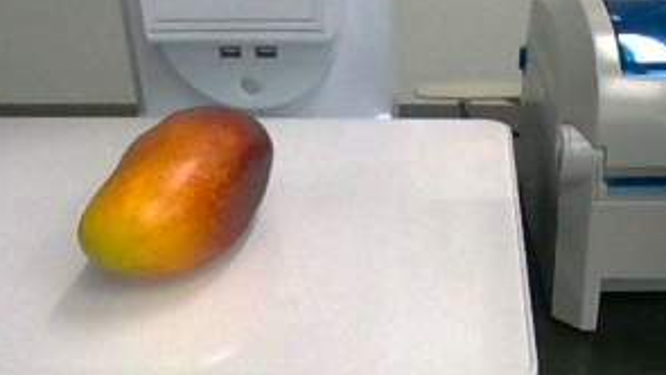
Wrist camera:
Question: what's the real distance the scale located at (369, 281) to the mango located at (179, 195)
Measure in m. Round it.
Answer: 0.09 m

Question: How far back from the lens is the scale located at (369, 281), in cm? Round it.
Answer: 40 cm

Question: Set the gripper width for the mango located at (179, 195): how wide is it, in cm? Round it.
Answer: 6 cm

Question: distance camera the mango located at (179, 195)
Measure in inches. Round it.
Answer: 15 in

